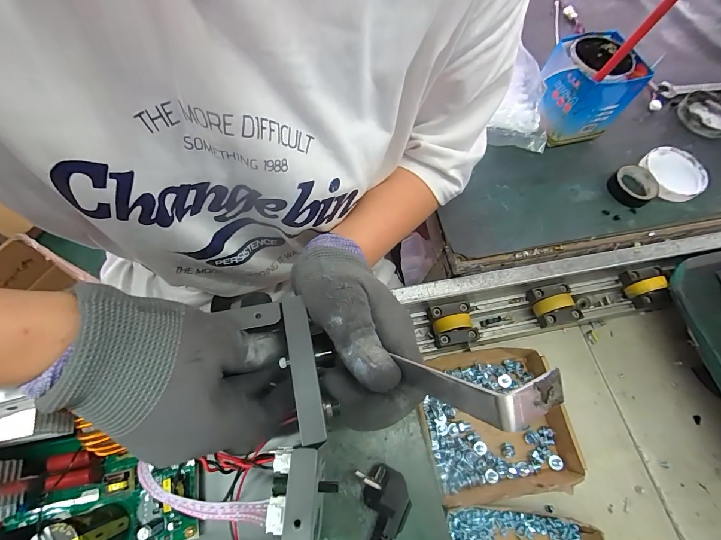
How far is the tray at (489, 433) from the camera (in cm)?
41.6
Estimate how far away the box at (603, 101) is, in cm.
48.0
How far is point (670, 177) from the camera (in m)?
0.479
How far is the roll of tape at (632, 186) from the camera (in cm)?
47.8
